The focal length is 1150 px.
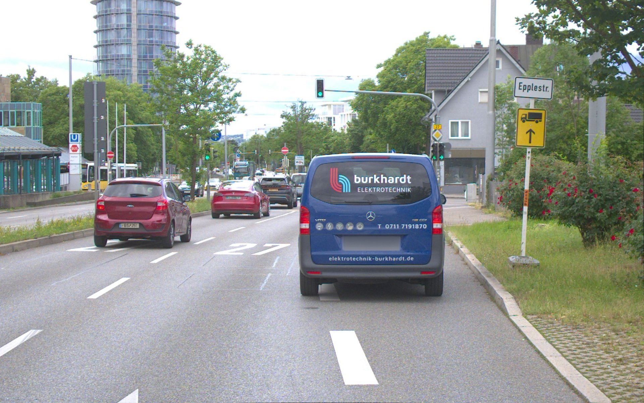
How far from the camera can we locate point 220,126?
49364 mm

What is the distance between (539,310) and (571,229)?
46.2ft

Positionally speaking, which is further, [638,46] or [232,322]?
[638,46]

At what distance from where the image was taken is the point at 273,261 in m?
21.3

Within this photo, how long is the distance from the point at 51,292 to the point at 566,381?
832 cm

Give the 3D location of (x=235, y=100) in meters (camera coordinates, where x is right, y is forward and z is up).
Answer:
(-3.69, 50.64, 4.22)

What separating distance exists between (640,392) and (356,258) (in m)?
6.00

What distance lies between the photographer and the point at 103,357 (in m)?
9.75

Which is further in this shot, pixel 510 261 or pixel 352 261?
pixel 510 261

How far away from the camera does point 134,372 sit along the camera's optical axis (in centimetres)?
909

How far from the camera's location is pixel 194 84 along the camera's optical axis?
50.1 meters

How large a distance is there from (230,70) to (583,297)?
39436mm

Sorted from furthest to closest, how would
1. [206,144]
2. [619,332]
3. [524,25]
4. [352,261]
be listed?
[206,144], [524,25], [352,261], [619,332]

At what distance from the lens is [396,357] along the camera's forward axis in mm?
9941

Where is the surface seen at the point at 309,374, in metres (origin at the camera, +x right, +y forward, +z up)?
(-0.08, 9.13, -1.39)

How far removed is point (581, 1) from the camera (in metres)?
18.2

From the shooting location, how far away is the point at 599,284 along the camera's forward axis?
1425 cm

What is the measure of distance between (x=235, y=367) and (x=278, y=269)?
9939 mm

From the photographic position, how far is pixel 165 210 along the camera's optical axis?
23.8 metres

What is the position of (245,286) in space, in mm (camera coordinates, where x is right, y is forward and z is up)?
(-1064, 16398, -1268)

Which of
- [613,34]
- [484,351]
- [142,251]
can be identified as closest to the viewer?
[484,351]

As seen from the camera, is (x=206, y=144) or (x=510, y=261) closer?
(x=510, y=261)

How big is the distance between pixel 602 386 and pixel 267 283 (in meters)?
9.05
